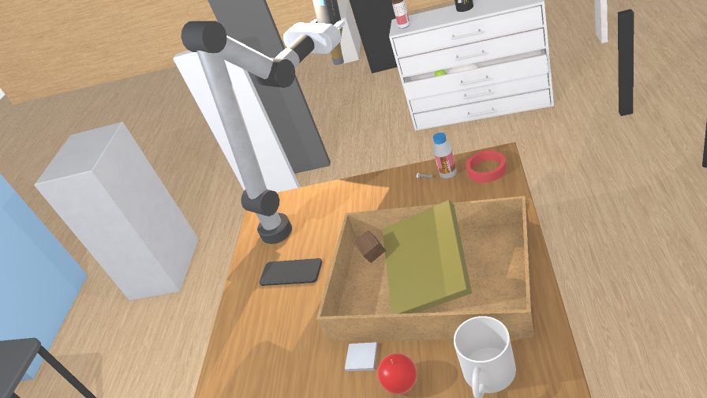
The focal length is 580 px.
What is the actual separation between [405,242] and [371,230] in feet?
0.543

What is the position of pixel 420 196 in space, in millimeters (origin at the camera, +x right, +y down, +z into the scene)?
(165, -7, 1426)

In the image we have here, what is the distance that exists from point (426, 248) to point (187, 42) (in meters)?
0.644

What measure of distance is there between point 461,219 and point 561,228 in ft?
4.441

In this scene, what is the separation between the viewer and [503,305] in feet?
3.647

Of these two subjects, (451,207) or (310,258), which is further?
(310,258)

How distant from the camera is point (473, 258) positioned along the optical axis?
1221 mm

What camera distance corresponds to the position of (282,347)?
3.922 feet

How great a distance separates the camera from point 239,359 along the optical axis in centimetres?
120.5

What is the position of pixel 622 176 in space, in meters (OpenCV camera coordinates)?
(1.198, -0.100, 2.594)

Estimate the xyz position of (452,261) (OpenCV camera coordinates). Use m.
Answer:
(0.190, 0.121, 1.117)

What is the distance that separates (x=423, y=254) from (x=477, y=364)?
282 millimetres

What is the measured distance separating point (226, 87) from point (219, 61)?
0.182ft

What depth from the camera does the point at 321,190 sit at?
1563 millimetres

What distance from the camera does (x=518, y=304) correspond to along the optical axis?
1.103m

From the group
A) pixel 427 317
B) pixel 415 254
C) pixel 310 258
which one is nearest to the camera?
pixel 427 317

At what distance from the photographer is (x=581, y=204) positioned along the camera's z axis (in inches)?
99.92

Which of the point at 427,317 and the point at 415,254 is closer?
the point at 427,317

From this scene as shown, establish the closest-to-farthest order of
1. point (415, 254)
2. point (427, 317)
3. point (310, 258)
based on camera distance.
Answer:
point (427, 317), point (415, 254), point (310, 258)

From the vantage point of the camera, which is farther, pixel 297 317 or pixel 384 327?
pixel 297 317

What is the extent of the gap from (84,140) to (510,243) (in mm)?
2146

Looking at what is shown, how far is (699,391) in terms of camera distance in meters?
1.809

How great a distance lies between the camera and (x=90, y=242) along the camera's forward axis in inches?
105.64
